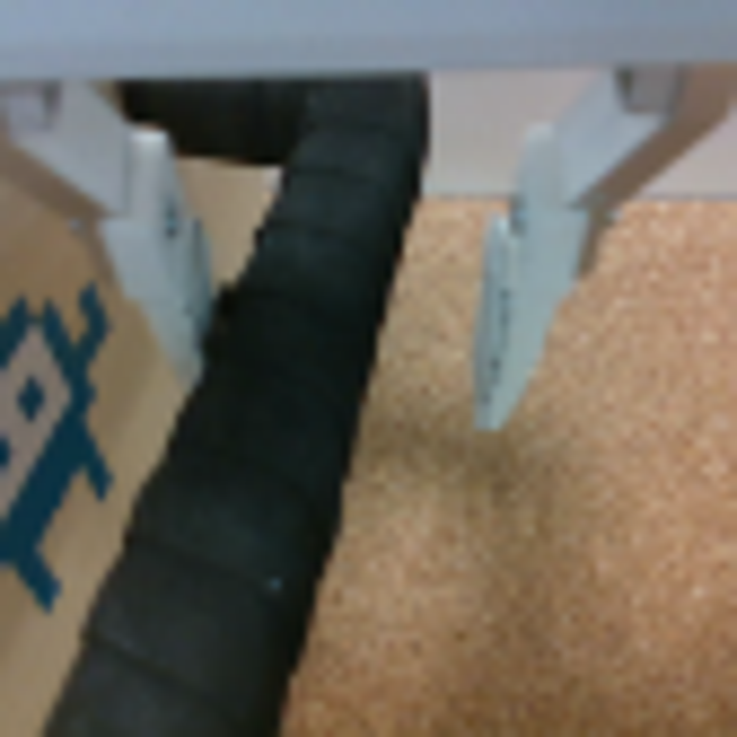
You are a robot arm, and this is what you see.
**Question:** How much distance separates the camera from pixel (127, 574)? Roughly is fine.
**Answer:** 127 mm.

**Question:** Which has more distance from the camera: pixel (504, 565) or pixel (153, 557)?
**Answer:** Pixel (504, 565).

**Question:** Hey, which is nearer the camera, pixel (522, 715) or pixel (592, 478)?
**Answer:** Pixel (522, 715).

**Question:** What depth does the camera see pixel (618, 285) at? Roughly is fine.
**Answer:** 392 mm.

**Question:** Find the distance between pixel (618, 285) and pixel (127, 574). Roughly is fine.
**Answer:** 305 mm.

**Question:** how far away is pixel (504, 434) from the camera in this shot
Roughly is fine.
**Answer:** 344 mm.

